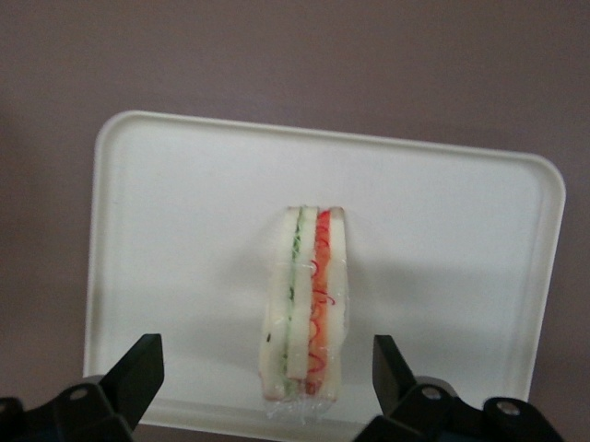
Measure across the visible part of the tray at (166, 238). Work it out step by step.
Actual span ~ 38.8 cm
Opposite edges: (89, 262), (543, 312)
Apparent span = sqrt((543 - 89)**2 + (312 - 262)**2) = 457 px
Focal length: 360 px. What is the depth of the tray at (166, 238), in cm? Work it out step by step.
Depth = focal length * actual span / apparent span = 360 * 38.8 / 457 = 30.6 cm
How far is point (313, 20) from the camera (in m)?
0.28
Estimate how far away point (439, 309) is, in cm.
30.1
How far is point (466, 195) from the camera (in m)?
0.29
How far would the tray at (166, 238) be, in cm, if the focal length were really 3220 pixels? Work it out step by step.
Depth = focal length * actual span / apparent span = 3220 * 38.8 / 457 = 273.4 cm
